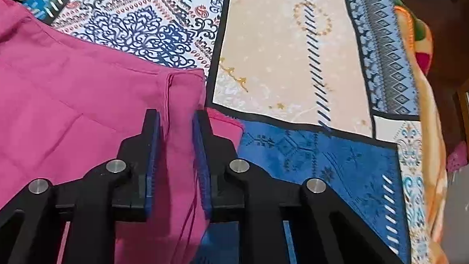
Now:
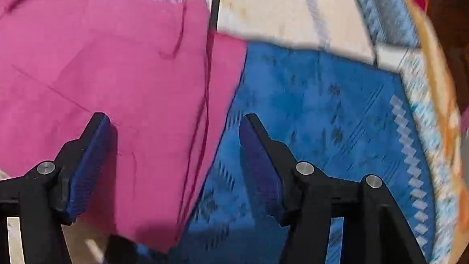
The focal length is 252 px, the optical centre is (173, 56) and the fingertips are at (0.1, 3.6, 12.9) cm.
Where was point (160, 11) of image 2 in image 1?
[147, 82]
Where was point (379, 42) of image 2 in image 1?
[379, 112]
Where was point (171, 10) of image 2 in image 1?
[159, 82]
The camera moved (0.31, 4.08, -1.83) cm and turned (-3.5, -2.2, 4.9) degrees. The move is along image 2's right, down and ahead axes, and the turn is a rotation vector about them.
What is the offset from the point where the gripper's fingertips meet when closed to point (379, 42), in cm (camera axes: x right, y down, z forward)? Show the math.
Same point in image 1: (379, 112)
Lens distortion: too large to triangulate
Estimated depth ~ 19.8 cm
Right of the camera ~ 21.6 cm
Down from the camera ~ -1.4 cm
From the fingertips = (right, down, depth) - fingertips = (21.6, -1.4, 19.8) - (0.1, 3.6, 12.9) = (21.5, -5.0, 6.9) cm
Between the fingers? no
